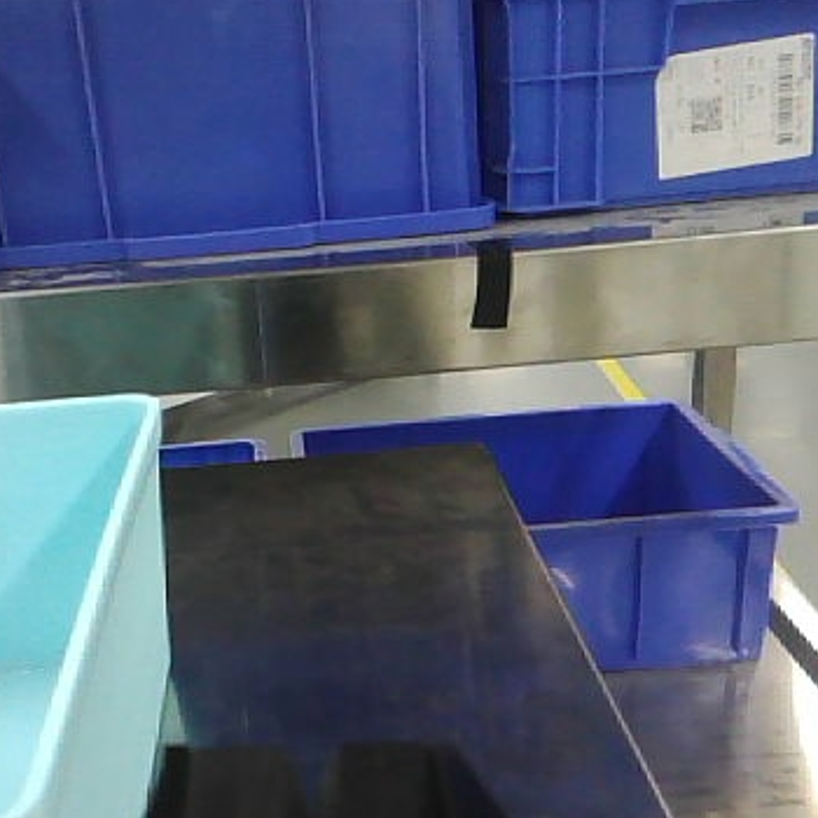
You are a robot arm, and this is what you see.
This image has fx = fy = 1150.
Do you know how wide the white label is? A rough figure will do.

0.10 meters

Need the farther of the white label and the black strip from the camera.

the white label

